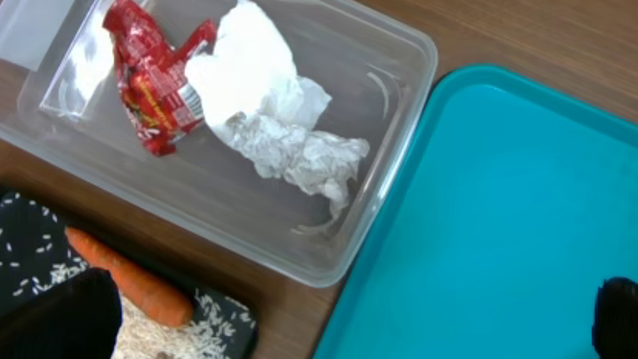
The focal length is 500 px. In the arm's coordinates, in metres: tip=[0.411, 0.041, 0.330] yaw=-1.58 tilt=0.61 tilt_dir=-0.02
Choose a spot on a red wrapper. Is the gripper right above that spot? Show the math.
Red wrapper: at (161, 97)
Going straight down, the gripper lands at: (353, 225)
Offset right in the picture ≈ -0.158 m
Offset up in the picture ≈ 0.099 m
Picture right, in the arm's axes = (cos(yaw), sin(yaw)) = (cos(-1.58), sin(-1.58)) = (-0.009, -1.000)
Picture up, in the arm's axes = (-sin(yaw), cos(yaw)) = (1.000, -0.009)
Move = offset right * picture right + offset up * picture up = -0.158 * (-0.009, -1.000) + 0.099 * (1.000, -0.009) = (0.100, 0.157) m
Goal = tip + move = (0.411, 0.041) + (0.100, 0.157) = (0.511, 0.198) m
Length of the move = sqrt(0.100^2 + 0.157^2) = 0.186 m
Lined up (within 0.02 m)? 0.186 >= 0.02, so no
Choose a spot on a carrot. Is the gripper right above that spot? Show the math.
Carrot: at (157, 298)
Going straight down, the gripper lands at: (353, 225)
Offset right in the picture ≈ -0.154 m
Offset up in the picture ≈ -0.061 m
Picture right, in the arm's axes = (cos(yaw), sin(yaw)) = (cos(-1.58), sin(-1.58)) = (-0.009, -1.000)
Picture up, in the arm's axes = (-sin(yaw), cos(yaw)) = (1.000, -0.009)
Move = offset right * picture right + offset up * picture up = -0.154 * (-0.009, -1.000) + (-0.061) * (1.000, -0.009) = (-0.060, 0.155) m
Goal = tip + move = (0.411, 0.041) + (-0.060, 0.155) = (0.351, 0.196) m
Length of the move = sqrt((-0.060)^2 + 0.155^2) = 0.166 m
Lined up (within 0.02 m)? 0.166 >= 0.02, so no
